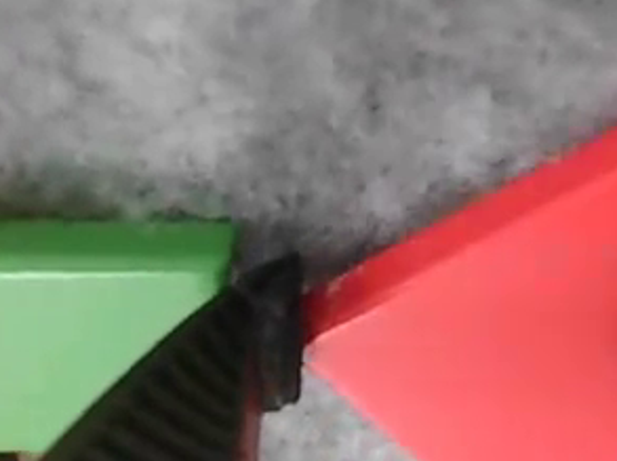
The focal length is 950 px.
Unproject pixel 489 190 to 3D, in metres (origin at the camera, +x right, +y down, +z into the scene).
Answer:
(0.021, -0.005, 0.110)

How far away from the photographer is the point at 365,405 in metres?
0.125

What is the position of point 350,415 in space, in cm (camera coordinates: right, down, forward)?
(0.6, 2.7, 14.2)

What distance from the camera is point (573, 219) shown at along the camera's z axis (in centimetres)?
10.1

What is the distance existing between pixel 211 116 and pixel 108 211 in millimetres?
20

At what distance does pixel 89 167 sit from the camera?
11.6 cm

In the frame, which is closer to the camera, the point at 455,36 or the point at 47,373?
the point at 455,36

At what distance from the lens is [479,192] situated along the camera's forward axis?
0.363 feet

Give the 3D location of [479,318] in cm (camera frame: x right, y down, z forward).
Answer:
(2.0, 1.1, 11.4)

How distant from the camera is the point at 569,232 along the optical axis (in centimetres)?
10.3

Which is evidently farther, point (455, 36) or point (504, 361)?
point (504, 361)

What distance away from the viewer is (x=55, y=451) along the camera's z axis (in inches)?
3.70

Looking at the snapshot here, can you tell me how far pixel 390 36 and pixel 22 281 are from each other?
51mm

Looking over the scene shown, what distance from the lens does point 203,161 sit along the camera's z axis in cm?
11.3

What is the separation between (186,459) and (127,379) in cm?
1.1

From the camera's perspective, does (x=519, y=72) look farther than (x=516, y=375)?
No

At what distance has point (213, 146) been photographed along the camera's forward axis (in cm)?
11.1

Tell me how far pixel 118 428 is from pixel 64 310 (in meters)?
0.025

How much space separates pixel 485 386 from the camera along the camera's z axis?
0.123 meters

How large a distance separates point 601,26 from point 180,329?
5.5 cm

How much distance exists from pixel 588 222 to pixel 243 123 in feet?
0.131
